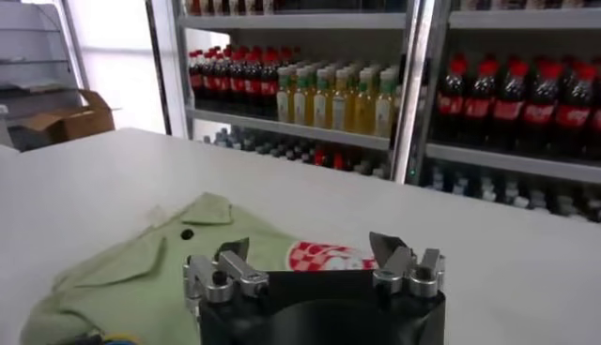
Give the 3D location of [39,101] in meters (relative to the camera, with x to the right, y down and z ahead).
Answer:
(-1.912, -0.524, 2.209)

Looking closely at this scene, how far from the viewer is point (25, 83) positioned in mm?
2278

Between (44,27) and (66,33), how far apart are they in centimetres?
14.1

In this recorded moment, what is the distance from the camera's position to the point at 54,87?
2297 mm

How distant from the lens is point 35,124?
6.721 feet

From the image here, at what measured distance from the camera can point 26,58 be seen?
7.427ft

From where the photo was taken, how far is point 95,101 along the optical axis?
2301 millimetres

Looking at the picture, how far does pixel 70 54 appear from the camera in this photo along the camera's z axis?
7.891ft

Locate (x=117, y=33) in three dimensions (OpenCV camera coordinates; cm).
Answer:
(-132.1, -100.0, 216.4)

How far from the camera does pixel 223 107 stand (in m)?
1.197

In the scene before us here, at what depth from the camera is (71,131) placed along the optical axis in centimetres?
208.2

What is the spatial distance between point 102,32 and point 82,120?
2.217 ft

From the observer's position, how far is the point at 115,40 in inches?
86.39

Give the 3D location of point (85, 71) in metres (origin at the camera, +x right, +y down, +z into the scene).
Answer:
(-1.766, -0.830, 2.470)
